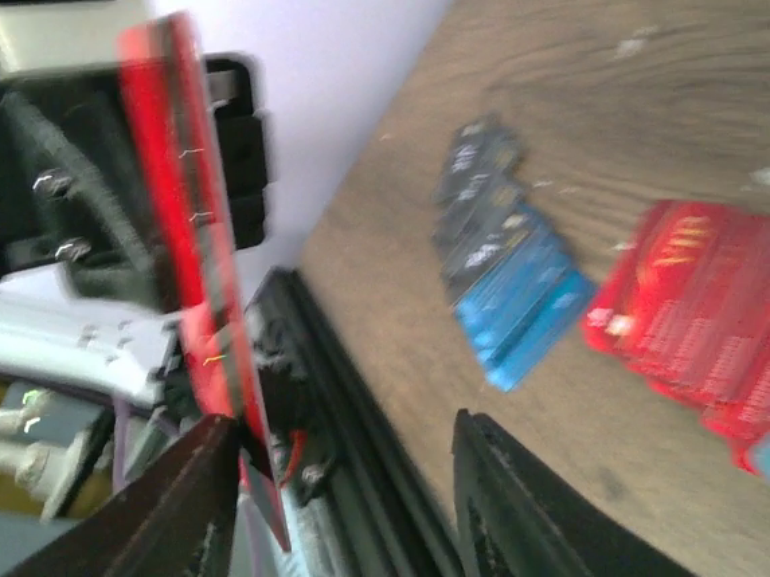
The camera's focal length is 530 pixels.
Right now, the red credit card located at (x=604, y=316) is 245 mm from the gripper tips.
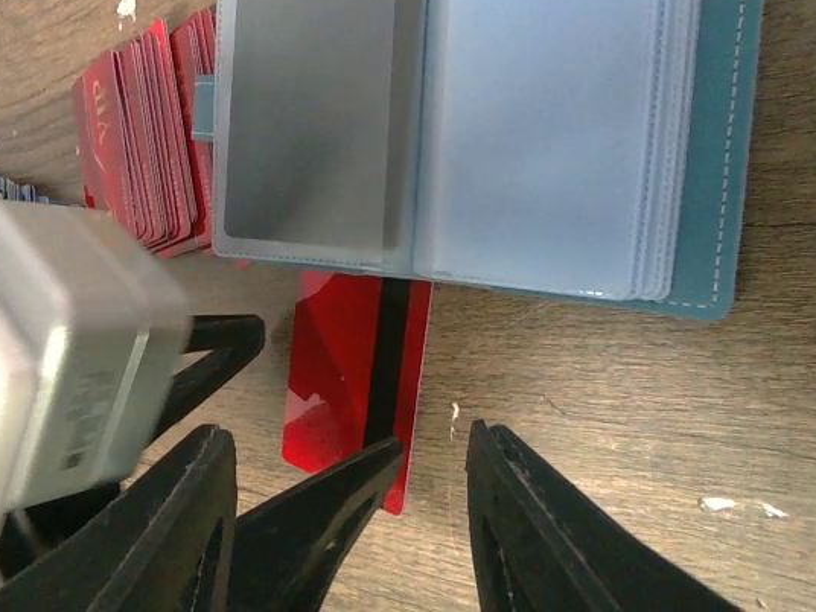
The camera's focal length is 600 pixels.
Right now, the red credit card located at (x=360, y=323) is 108 mm from the gripper tips.
